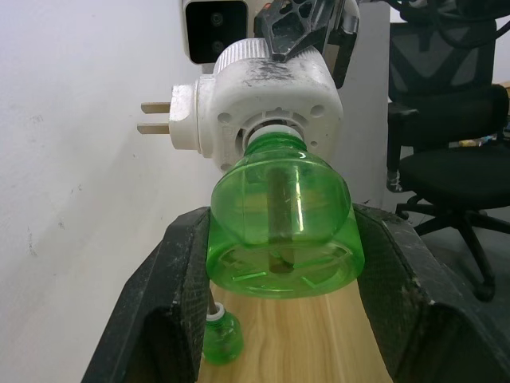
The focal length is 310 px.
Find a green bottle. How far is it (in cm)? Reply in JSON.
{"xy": [284, 235], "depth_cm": 7.4}
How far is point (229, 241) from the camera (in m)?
0.08
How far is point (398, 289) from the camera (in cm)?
6.5
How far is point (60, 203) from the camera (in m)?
0.29
